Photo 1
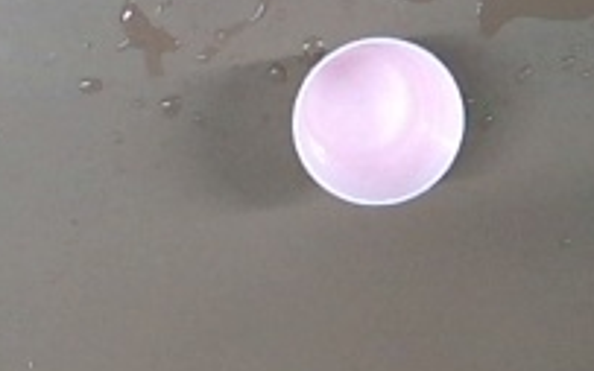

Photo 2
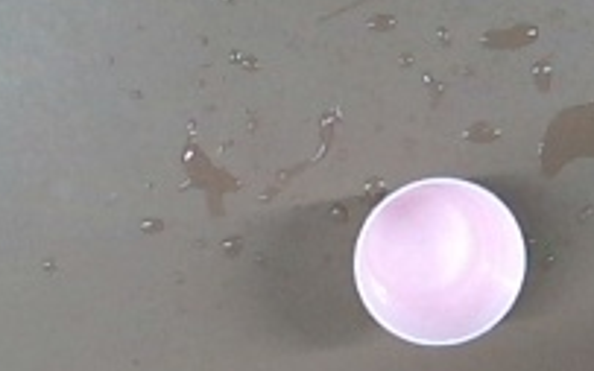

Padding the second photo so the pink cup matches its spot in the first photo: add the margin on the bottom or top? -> bottom
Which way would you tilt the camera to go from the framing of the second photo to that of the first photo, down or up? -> down
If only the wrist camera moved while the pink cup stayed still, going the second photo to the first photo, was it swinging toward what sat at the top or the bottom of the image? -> the bottom
